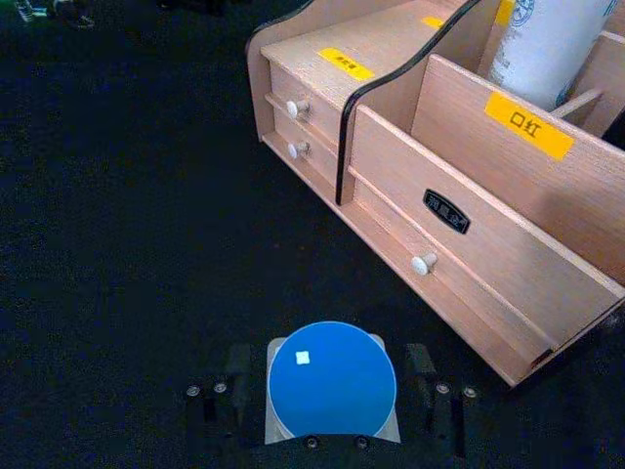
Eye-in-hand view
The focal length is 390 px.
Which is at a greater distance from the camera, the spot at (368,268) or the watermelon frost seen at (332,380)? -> I think the spot at (368,268).
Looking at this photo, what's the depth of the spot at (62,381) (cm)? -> That's 22 cm.
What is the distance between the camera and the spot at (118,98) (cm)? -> Estimated at 39 cm.
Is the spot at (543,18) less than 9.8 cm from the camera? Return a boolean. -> False
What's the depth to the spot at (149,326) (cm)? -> The depth is 24 cm.
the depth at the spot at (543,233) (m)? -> The camera is 0.16 m from the spot at (543,233).
